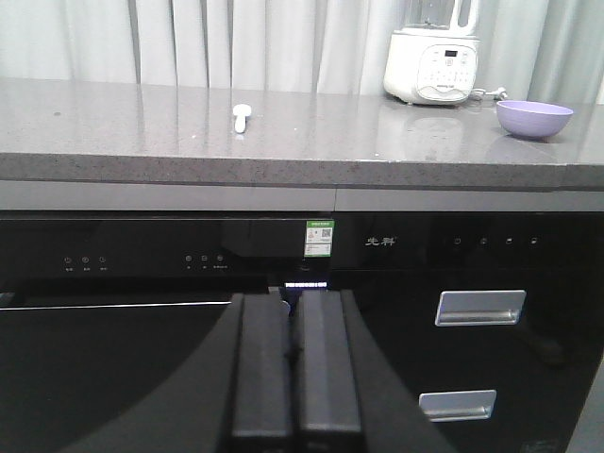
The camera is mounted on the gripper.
The spot at pixel (569, 212): more than 170 cm from the lens or not? Write 1 for yes and 0 for no.
=> 0
I need to know if the spot at pixel (150, 157) is closer than 29 cm to the camera. Write 1 for yes and 0 for no.
=> 0
How far is the spot at pixel (31, 262) from me, looking through this camera? A rough figure will do. Reply in plain English.
=> Close to 69 cm.
